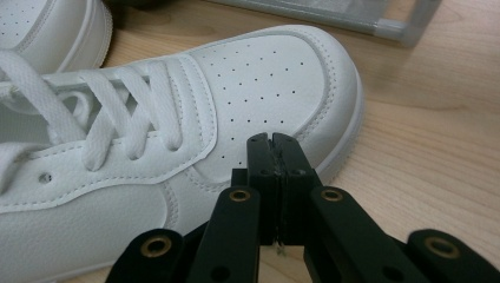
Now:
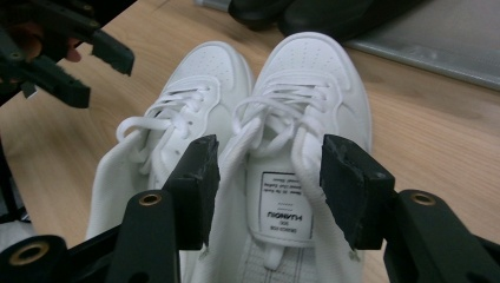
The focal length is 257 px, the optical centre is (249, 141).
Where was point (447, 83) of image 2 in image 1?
[279, 23]
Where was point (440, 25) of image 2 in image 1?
out of view
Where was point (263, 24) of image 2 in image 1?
out of view
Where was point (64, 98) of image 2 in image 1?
moved
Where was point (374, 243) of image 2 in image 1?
on the gripper
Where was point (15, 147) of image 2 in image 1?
out of view
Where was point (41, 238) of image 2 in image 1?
on the gripper
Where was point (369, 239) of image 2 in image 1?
on the gripper
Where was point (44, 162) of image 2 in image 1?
out of view
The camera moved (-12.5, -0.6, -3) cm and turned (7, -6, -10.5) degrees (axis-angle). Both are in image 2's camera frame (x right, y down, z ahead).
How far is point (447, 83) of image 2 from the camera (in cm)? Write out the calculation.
Match in image 1: (279, 23)
Lens distortion: small
Corrected for the turn = (279, 23) rotated by (-7, 6, 10.5) degrees = (322, 66)
Disparity in x = 322 - 447 = -125 px
Pixels from centre = 322 - 249 = 73 px
Depth = (focal length × move right - pixels from centre × move ahead) / disparity = (257 × (-12.5) - 73 × (-3)) / (-125) = (-3212.5 - (-219)) / (-125) = -2993.5 / (-125) = 23.9 cm
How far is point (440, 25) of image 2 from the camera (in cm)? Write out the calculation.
Match in image 1: out of view, so can't triangulate
Depth ≈ 26.7 cm
